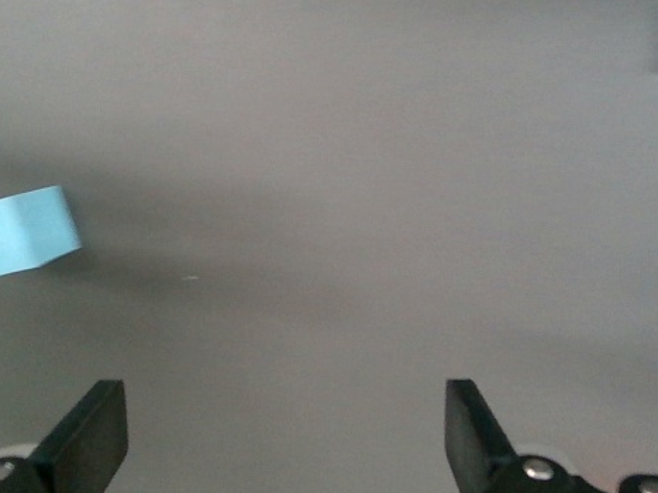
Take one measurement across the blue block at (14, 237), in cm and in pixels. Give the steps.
Real size ≈ 5.9 cm
Edges: (4, 197), (23, 269)
Size in pixels = √((23 − 4)² + (269 − 197)²) = 74 px
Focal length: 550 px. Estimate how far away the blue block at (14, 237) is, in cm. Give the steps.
Depth = focal length × real size ÷ size in pixels = 550 × 5.9 ÷ 74 = 43.9 cm
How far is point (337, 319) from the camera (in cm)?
46.0
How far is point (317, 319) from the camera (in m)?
0.463
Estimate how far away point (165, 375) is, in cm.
50.0
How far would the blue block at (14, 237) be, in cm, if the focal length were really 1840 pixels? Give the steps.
Depth = focal length × real size ÷ size in pixels = 1840 × 5.9 ÷ 74 = 146.7 cm
